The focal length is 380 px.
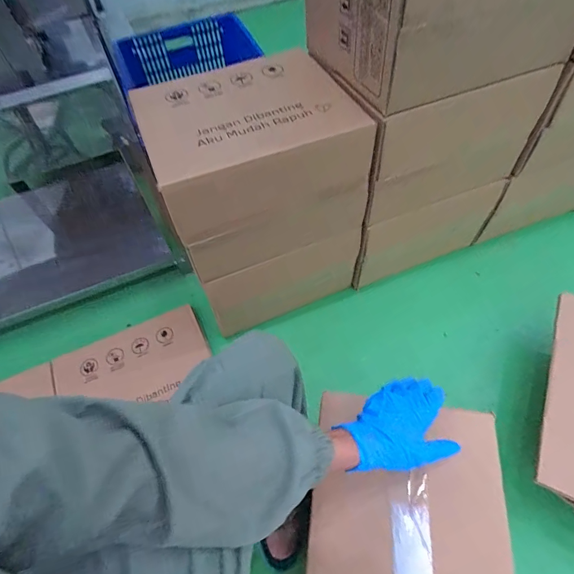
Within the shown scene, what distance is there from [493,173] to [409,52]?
422mm

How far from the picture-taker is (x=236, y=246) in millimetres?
711

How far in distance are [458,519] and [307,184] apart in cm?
54.6

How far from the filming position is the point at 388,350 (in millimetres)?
1007

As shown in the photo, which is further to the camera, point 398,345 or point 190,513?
point 398,345

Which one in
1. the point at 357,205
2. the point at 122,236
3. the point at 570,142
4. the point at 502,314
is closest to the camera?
the point at 357,205

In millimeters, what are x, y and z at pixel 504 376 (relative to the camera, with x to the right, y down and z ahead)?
(529, 216, 919)

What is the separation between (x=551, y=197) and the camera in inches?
41.48

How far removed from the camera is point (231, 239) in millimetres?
689

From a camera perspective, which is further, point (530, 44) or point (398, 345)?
point (398, 345)

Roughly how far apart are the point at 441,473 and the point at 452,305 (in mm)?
565

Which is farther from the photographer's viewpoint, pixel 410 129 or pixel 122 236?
pixel 122 236

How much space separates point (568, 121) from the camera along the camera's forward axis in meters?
0.790

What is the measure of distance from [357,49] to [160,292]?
787 millimetres

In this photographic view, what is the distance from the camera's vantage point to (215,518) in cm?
33.3

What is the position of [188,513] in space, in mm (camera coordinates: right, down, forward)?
(-85, 195, 324)

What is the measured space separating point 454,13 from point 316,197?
33.3 centimetres

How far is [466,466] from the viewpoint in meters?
0.512

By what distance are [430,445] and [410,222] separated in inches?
22.18

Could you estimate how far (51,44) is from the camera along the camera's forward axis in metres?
0.872

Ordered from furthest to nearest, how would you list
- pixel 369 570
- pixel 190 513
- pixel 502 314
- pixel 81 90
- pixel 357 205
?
pixel 502 314 > pixel 357 205 > pixel 81 90 > pixel 369 570 > pixel 190 513

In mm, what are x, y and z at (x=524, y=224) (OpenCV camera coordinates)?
(704, -185, 1122)

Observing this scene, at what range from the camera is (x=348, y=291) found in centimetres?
103.0
